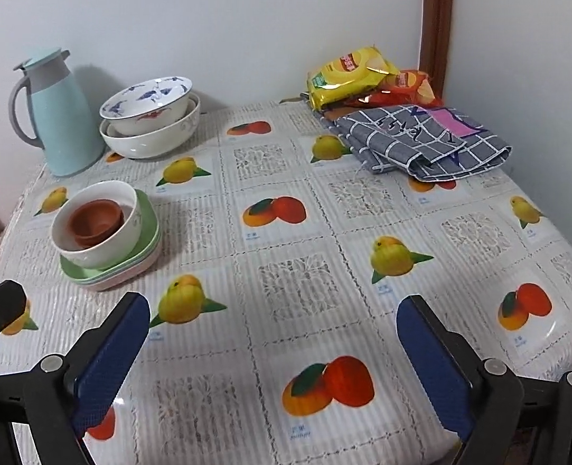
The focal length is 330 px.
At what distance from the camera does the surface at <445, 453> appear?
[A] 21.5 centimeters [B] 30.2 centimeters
[A]

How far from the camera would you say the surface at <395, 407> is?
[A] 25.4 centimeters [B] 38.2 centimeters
[A]

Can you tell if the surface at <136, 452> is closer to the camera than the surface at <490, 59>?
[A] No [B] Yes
[B]

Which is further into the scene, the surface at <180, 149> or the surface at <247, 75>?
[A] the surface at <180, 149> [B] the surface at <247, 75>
[B]

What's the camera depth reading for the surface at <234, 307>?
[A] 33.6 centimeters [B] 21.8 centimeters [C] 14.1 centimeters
[A]

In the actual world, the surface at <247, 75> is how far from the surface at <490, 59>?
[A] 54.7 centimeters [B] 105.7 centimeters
[A]

